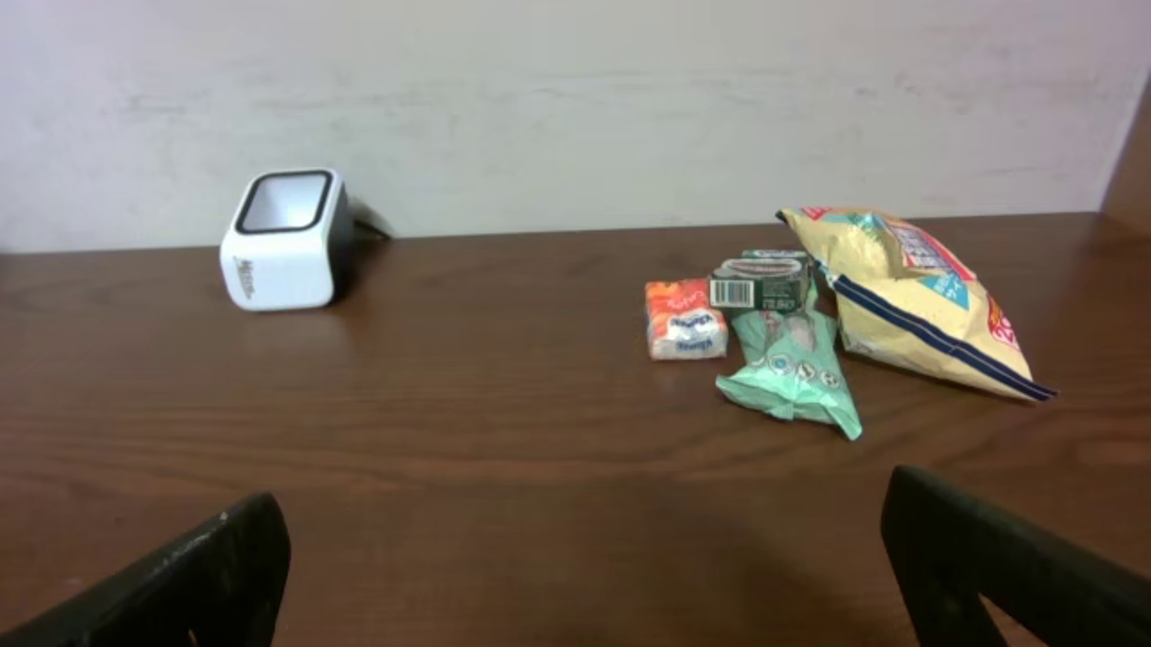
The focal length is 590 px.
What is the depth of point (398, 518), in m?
0.305
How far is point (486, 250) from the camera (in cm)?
58.6
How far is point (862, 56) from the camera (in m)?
0.529
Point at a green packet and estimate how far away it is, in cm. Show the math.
Pixel: (788, 385)
Edges: (719, 389), (836, 360)
Size in the image = sqrt((836 - 719)^2 + (389 - 360)^2) = 121 px
Physical size: about 7.3 cm
Depth = focal length * physical size / size in the image = 590 * 7.3 / 121 = 35.6 cm
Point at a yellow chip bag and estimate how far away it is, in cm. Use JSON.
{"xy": [925, 322], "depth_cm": 34.8}
